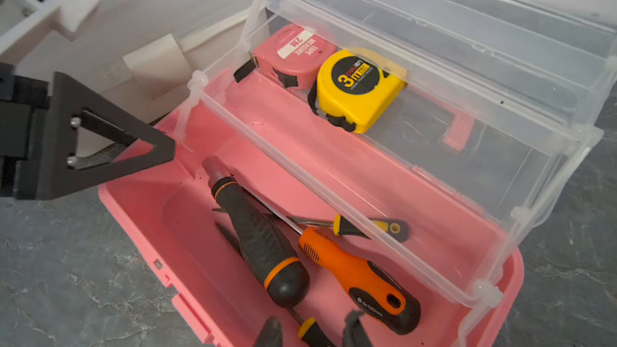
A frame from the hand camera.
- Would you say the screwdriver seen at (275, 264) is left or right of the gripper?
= left
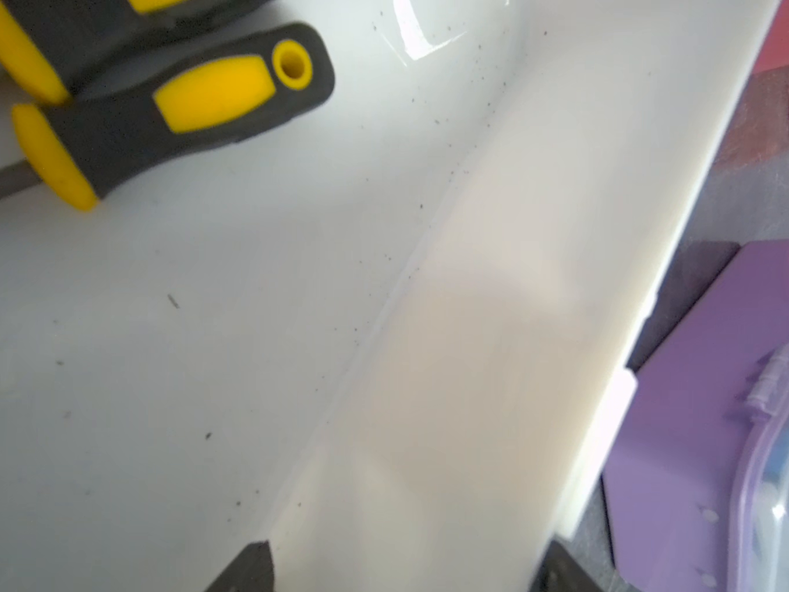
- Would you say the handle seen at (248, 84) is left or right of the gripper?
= left
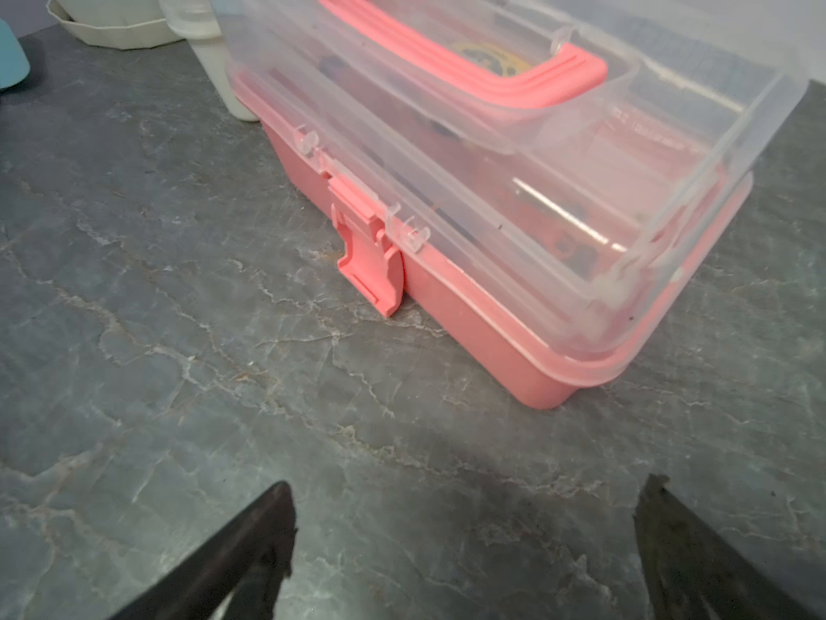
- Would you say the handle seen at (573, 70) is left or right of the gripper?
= right
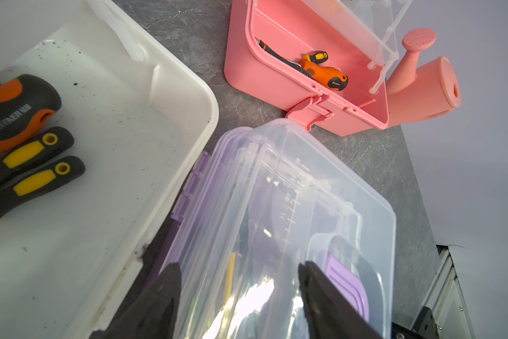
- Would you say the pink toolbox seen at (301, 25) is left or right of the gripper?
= right
